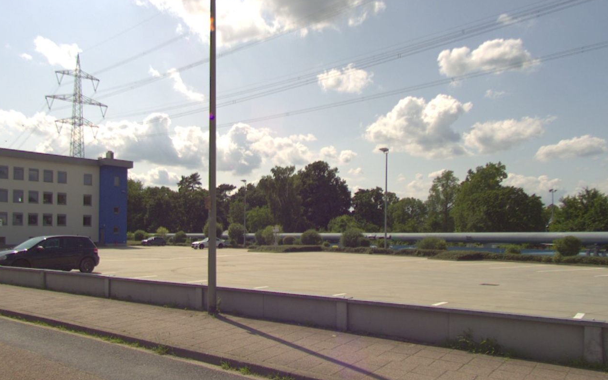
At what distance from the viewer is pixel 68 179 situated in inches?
2634

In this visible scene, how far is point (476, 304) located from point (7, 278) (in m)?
12.7

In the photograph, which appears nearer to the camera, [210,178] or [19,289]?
[210,178]

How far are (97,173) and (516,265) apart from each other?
6144 cm

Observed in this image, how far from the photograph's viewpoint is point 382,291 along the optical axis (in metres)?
13.8

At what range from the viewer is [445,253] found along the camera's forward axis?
32403 millimetres

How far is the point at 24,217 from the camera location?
202 feet

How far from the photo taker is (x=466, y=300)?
1180 cm

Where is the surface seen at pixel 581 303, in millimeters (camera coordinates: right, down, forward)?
(6308, 2545, 11666)

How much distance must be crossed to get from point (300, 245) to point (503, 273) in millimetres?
30724

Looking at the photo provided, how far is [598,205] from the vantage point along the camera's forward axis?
58457 mm

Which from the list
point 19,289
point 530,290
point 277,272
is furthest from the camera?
point 277,272

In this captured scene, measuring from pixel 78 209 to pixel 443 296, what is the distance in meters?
66.3

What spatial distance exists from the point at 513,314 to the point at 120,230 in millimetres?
68906

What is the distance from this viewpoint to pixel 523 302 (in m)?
11.8

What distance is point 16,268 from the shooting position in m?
12.7

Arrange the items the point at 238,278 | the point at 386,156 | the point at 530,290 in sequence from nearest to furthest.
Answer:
the point at 530,290 < the point at 238,278 < the point at 386,156

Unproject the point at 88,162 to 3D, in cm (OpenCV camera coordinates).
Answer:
(-3223, -409, 6886)

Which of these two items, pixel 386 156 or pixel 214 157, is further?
pixel 386 156

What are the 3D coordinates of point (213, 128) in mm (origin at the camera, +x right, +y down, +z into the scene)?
(-1583, -1046, 8324)

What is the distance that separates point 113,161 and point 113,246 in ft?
40.5

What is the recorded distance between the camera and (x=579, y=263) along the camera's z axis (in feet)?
86.2

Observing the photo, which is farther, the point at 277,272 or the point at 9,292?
the point at 277,272
